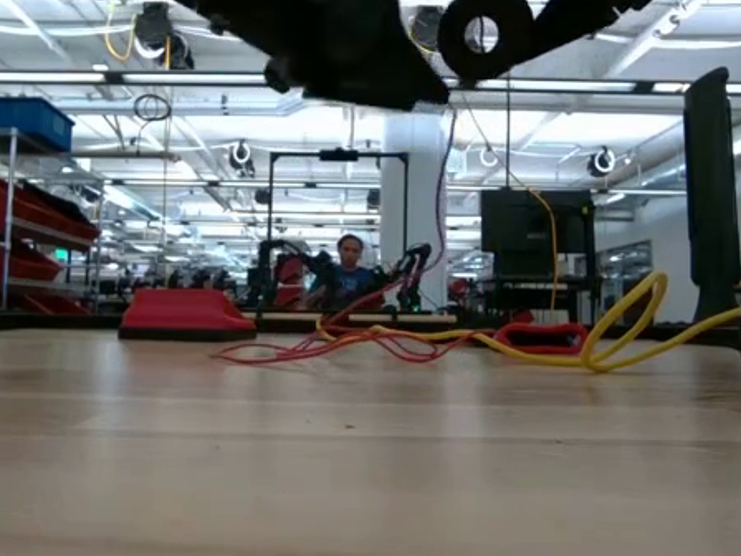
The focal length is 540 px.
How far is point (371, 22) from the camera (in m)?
0.252
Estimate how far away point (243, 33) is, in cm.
31.6
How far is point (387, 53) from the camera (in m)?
0.315
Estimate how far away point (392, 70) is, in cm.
31.7
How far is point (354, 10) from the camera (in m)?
0.249
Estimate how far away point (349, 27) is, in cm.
25.0
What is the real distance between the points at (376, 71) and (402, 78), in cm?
2.0
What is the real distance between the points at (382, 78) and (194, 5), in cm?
12.0
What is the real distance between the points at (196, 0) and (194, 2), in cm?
0.8
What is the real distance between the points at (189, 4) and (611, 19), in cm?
27.6
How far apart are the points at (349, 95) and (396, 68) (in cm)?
6.5
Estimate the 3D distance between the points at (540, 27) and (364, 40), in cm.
22.0
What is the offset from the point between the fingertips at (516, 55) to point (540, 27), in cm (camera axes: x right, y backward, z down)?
0.8, 2.6, -1.1
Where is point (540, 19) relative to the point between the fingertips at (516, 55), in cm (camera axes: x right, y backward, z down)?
0.7, 2.9, -1.6
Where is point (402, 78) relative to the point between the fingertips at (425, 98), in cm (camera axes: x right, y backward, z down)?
-2.2, 4.6, 0.2
